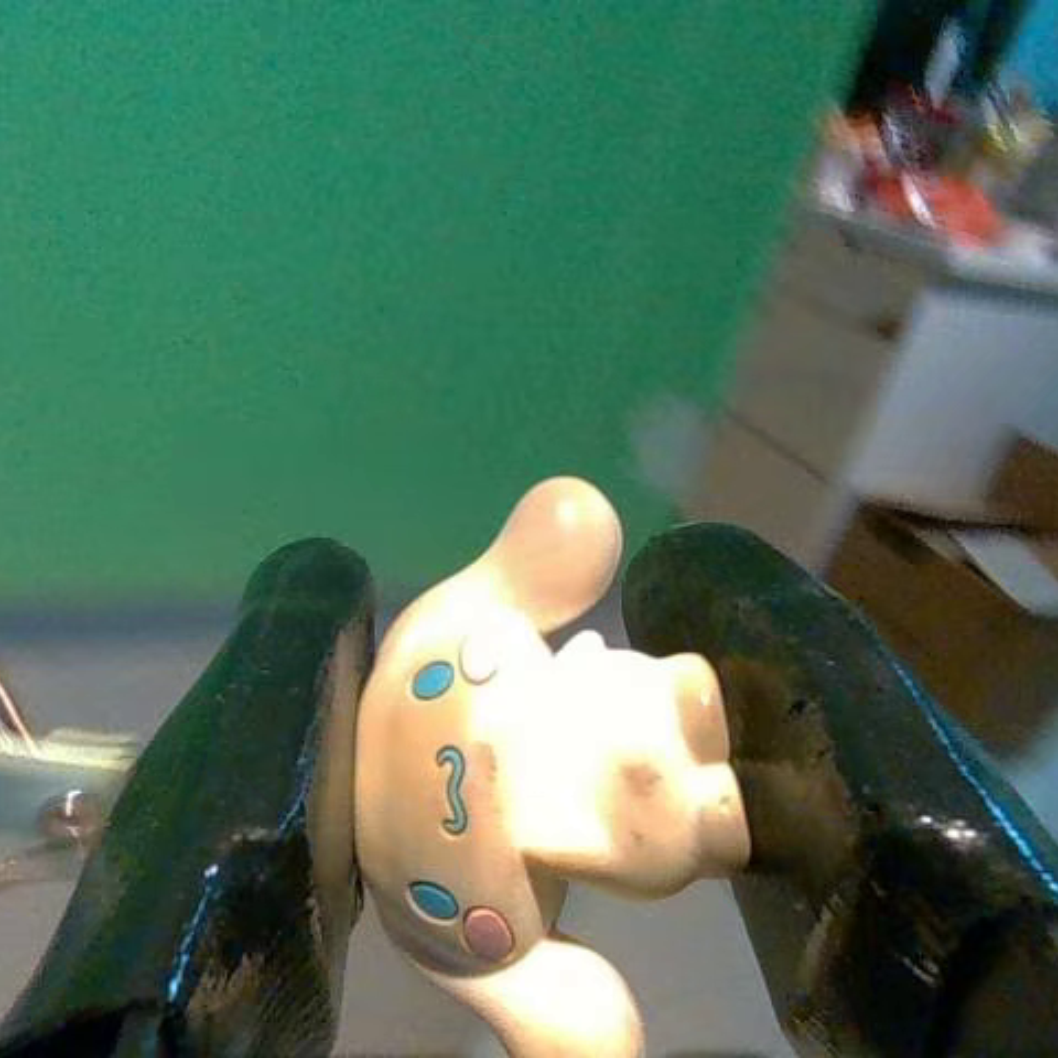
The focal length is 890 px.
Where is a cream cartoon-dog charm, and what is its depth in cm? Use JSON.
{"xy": [521, 765], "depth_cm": 7.2}
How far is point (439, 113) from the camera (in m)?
0.32
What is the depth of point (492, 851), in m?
0.07
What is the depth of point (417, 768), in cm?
7.3
